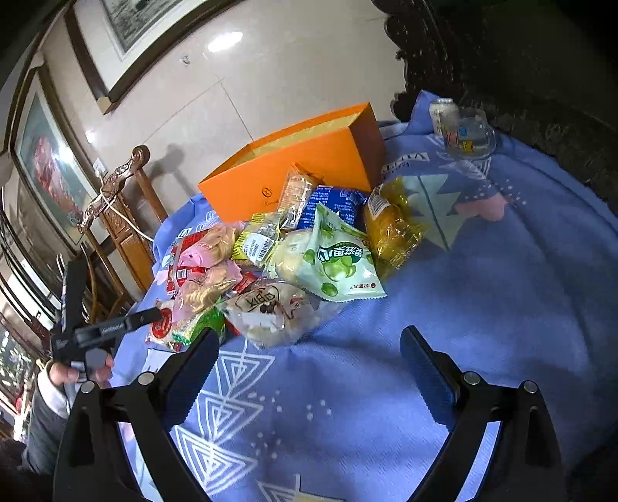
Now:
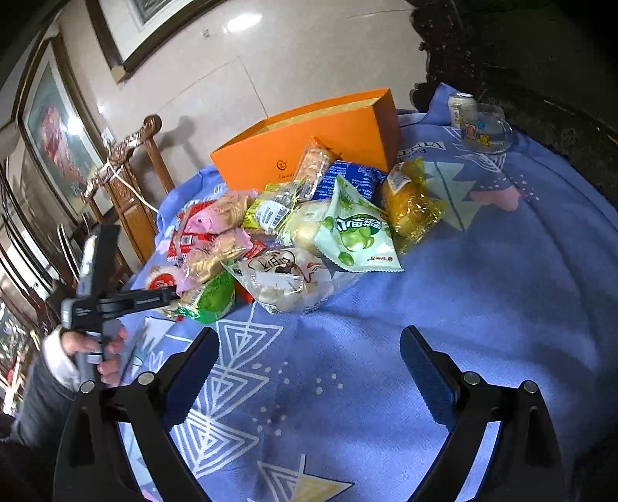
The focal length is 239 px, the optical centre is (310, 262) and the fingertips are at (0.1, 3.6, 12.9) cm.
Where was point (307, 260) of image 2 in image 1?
[290, 295]
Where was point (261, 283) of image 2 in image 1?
[247, 322]
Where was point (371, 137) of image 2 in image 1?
[352, 158]
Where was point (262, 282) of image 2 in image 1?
[247, 321]
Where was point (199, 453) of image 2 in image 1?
[205, 475]
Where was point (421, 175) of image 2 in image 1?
[403, 194]
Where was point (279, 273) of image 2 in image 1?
[262, 312]
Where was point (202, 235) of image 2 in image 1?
[195, 268]
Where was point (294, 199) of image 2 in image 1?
[278, 230]
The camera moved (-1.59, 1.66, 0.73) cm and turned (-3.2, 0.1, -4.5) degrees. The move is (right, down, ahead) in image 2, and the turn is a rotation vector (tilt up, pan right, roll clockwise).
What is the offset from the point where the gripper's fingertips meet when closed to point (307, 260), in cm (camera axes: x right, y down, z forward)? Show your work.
Match in image 1: (290, 295)
Lens distortion: small
Corrected for the turn = (290, 295) rotated by (3.2, -0.1, 4.5) degrees = (288, 280)
Parallax in y = 280 - 260 = 20 px
Pixels from centre = 280 - 262 = 18 px
Depth = (focal length * move down - pixels from centre * move ahead) / parallax = (239 * 1.66 - 18 * 0.73) / 20 = (396.74 - 13.14) / 20 = 383.6 / 20 = 19.2 cm
Right of the camera = (x - centre x) * depth / focal length = (307 - 310) * 19.2 / 239 = -0.2 cm
Down from the camera = (y - centre y) * depth / focal length = (260 - 262) * 19.2 / 239 = -0.2 cm
From the fingertips = (right, down, depth) - fingertips = (-0.2, -0.2, 19.2) - (0.1, 3.6, 12.9) = (-0.3, -3.8, 6.3) cm
If I closed now, would that point be between the fingertips? no
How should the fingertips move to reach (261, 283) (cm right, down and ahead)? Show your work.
Match in image 1: (247, 322)
Lens distortion: too large to triangulate
Estimated depth ~ 16.4 cm
Right of the camera = (x - centre x) * depth / focal length = (261 - 310) * 16.4 / 239 = -3.4 cm
Down from the camera = (y - centre y) * depth / focal length = (283 - 262) * 16.4 / 239 = 1.4 cm
From the fingertips = (right, down, depth) - fingertips = (-3.4, 1.4, 16.4) - (0.1, 3.6, 12.9) = (-3.5, -2.2, 3.5) cm
If I closed now, would that point be between the fingertips? no
